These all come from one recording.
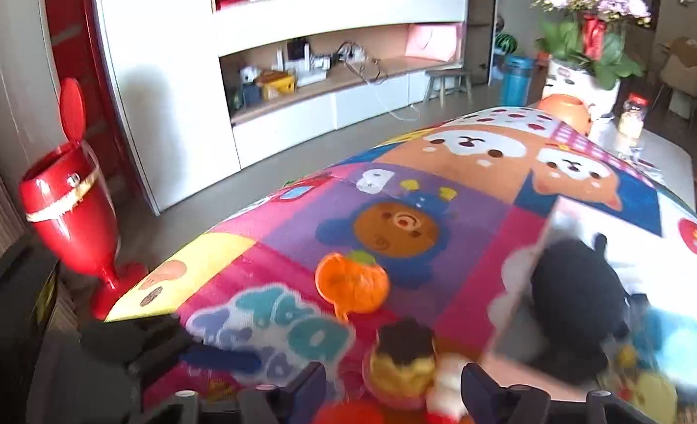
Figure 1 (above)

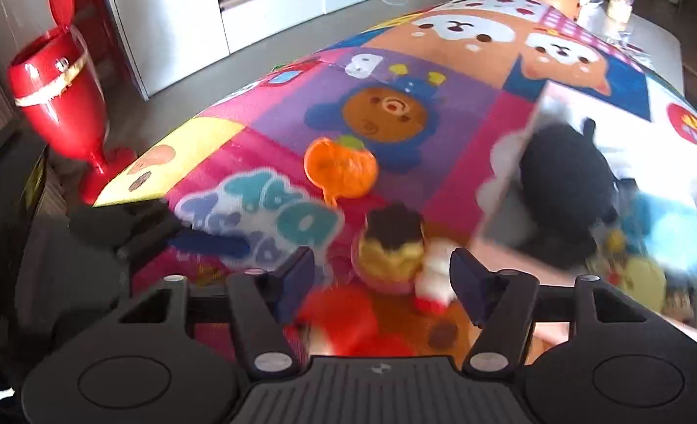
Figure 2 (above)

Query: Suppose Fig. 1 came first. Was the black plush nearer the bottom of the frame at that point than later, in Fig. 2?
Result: yes
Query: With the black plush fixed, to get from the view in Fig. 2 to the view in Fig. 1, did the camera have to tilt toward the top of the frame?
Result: yes
